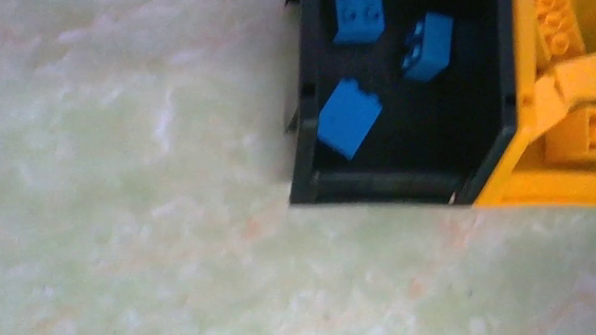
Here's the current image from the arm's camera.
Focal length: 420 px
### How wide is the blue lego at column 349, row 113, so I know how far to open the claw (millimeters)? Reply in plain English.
To fit around the blue lego at column 349, row 113, the fingers should spread 31 millimeters.

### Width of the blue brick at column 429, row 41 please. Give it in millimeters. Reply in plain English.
For the blue brick at column 429, row 41, the width is 31 millimeters.

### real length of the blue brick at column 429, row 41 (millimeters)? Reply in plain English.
Judging from the image, the blue brick at column 429, row 41 is about 44 millimeters long.

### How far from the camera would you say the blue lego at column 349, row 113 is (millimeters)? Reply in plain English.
The blue lego at column 349, row 113 sits 257 millimeters from the camera.

